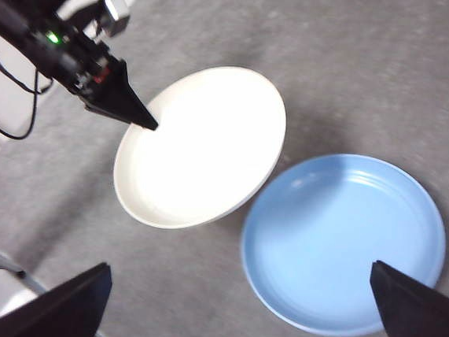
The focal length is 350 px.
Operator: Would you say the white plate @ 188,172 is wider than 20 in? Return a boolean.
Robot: False
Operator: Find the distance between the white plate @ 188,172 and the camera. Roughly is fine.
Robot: 15 in
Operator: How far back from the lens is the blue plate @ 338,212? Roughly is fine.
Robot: 16 in
